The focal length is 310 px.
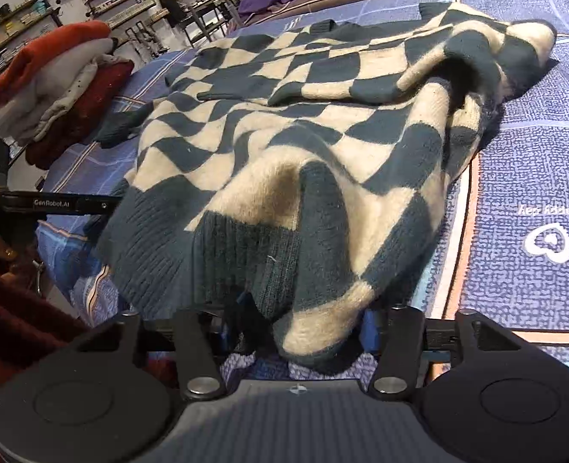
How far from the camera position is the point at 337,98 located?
26.2 cm

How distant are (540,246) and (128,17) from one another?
3932mm

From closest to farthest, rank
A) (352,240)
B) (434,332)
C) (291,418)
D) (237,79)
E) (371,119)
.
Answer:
(291,418) < (434,332) < (352,240) < (371,119) < (237,79)

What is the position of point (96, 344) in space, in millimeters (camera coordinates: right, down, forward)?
(-52, 32, 73)

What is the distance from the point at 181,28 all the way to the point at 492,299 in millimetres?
4380

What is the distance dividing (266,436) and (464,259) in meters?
0.132

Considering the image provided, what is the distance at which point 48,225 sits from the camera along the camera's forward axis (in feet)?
1.377

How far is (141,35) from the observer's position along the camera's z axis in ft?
9.294

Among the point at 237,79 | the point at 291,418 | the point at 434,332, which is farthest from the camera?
the point at 237,79

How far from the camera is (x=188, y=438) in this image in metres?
0.044

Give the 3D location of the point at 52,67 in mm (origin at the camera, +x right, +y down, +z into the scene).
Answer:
(-454, -304, 430)

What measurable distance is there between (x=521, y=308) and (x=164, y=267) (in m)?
0.171

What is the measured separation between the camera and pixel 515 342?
0.063 meters

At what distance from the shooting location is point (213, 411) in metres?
0.051

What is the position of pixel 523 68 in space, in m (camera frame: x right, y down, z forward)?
(0.180, -0.121, 0.167)

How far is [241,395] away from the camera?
2.21 inches

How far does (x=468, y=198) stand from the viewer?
158 mm

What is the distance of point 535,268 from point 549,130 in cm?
11.1

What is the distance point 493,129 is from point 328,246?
159 mm

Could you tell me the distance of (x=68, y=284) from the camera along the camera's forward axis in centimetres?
31.0

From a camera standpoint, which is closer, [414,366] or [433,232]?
[414,366]

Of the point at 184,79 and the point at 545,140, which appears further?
the point at 184,79
